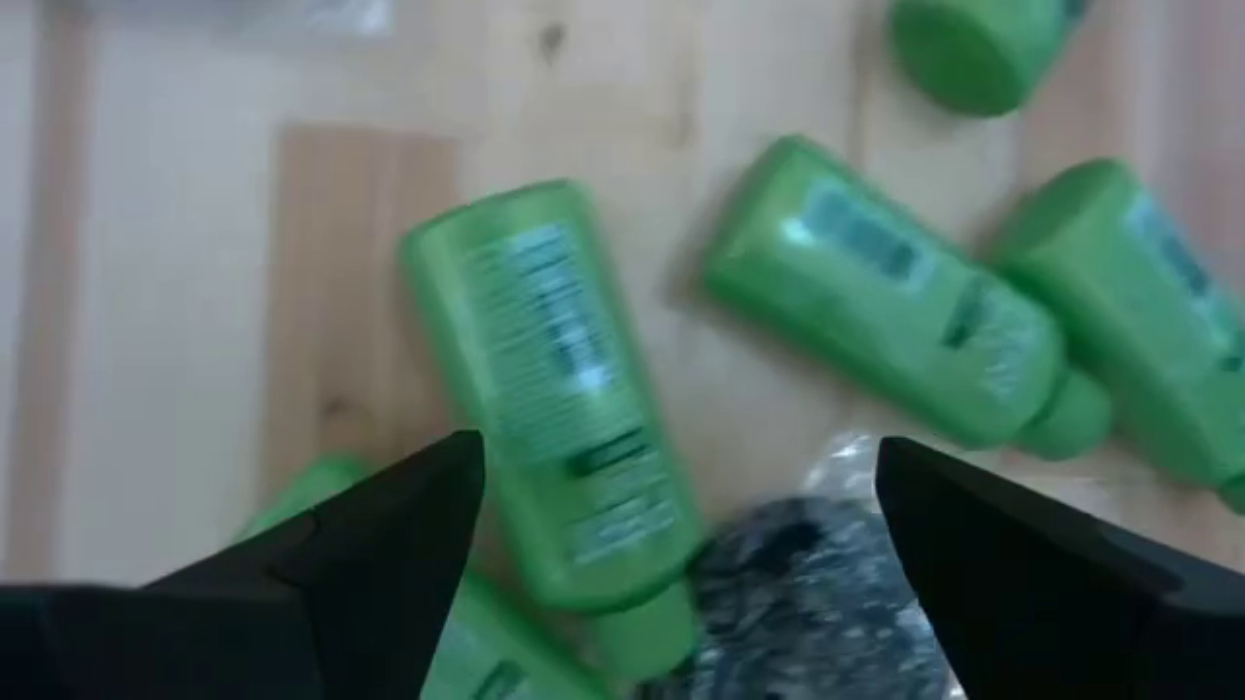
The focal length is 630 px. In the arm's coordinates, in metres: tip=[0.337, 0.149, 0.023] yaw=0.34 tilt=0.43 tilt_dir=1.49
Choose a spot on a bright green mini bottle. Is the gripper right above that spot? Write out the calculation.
Bright green mini bottle: pixel (1096, 253)
Spot straight below the gripper: (663, 452)
Gap right in the image ≈ 0.098 m
Gap up in the image ≈ 0.042 m
Image right, in the arm's axes = (cos(yaw), sin(yaw)) = (cos(0.34), sin(0.34)) = (0.943, 0.333)
Image up, in the arm's axes = (-sin(yaw), cos(yaw)) = (-0.333, 0.943)
Move = gap right * image right + gap up * image up = 0.098 * (0.943, 0.333) + 0.042 * (-0.333, 0.943) = (0.078, 0.072) m
Goal = tip + move = (0.337, 0.149) + (0.078, 0.072) = (0.415, 0.221) m
Length of the move = sqrt(0.078^2 + 0.072^2) = 0.106 m
Lined up (within 0.02 m)? 0.106 >= 0.02, so no
